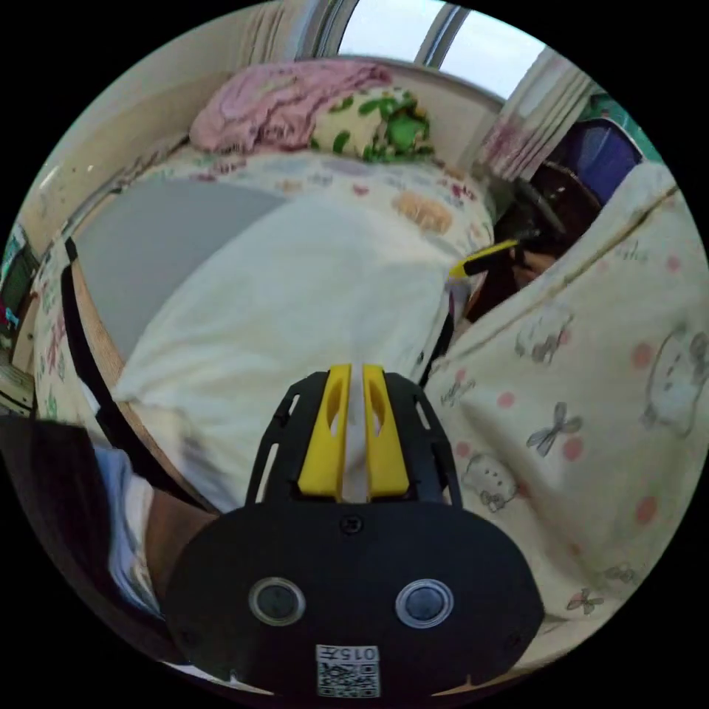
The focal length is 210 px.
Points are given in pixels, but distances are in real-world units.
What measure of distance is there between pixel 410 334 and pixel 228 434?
36.0 cm

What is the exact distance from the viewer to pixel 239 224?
404mm

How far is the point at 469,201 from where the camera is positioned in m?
0.734

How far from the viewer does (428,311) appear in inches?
16.44

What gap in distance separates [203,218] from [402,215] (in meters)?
0.604

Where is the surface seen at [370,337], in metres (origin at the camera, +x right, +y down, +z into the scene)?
(0.024, -0.044, 0.369)

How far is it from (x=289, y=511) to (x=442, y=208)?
948 mm

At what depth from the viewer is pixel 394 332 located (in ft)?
1.251

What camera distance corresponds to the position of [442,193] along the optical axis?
0.704m

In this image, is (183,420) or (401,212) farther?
(401,212)

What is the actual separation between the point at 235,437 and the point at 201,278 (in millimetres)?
327

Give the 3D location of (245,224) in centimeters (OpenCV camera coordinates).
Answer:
(-27.8, -34.2, 40.6)

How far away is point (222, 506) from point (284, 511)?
0.321 meters

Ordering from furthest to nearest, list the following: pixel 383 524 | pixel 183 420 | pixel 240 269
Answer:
pixel 240 269
pixel 183 420
pixel 383 524

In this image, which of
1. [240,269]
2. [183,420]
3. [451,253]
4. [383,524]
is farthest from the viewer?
[451,253]

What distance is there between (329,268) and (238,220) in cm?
30.7

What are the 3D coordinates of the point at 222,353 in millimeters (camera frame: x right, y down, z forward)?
(-226, -14, 305)

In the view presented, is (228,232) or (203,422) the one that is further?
(228,232)

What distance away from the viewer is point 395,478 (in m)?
0.064

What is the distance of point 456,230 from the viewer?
615 millimetres

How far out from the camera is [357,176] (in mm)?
610

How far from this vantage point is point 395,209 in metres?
0.564

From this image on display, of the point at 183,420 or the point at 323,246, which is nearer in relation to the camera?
the point at 183,420
